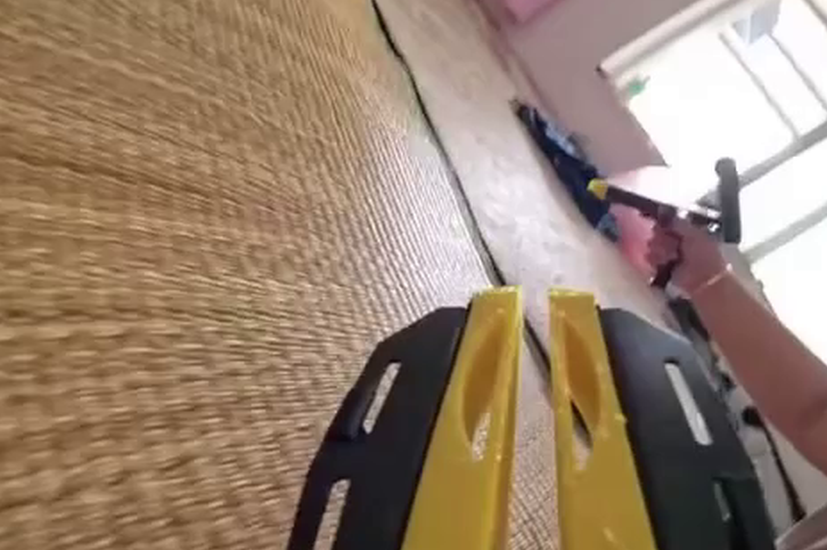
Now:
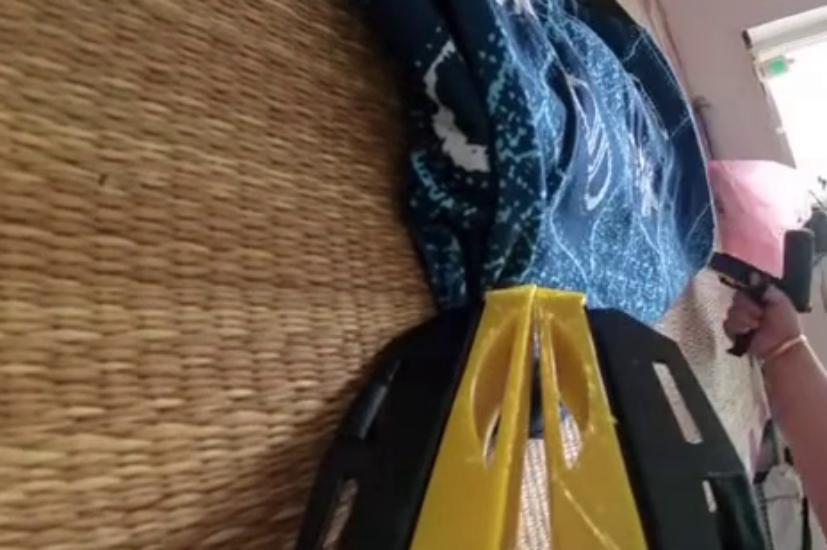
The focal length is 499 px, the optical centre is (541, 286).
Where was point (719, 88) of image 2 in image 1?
[588, 121]
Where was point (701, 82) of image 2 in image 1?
[571, 121]
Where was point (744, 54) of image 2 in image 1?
[603, 85]
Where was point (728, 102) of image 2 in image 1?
[599, 130]
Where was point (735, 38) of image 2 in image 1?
[592, 73]
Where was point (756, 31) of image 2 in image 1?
[609, 61]
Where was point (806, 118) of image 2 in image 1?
[672, 122]
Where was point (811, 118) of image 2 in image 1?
[679, 119]
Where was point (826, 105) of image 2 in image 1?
[690, 107]
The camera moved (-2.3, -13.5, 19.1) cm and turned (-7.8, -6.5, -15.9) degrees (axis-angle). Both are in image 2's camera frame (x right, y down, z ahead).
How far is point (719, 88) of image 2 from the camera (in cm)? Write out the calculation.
Same point in image 1: (588, 121)
Lens distortion: too large to triangulate
Depth by eye ≈ 241.4 cm
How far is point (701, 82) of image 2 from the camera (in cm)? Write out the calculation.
Same point in image 1: (571, 121)
Lens distortion: too large to triangulate
Depth by eye ≈ 244.7 cm
